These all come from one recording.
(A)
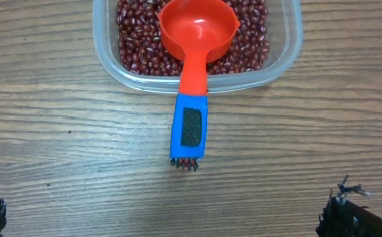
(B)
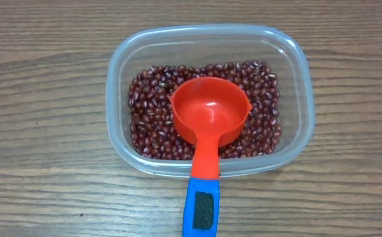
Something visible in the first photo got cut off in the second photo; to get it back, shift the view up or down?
down
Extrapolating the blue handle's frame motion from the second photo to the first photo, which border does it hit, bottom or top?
top
